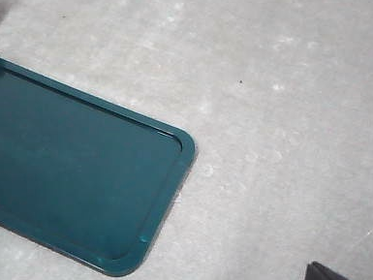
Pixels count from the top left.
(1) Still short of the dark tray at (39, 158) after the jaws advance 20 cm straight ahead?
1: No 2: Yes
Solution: 2: Yes
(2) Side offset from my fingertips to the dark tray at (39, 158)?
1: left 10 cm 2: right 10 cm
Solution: 1: left 10 cm
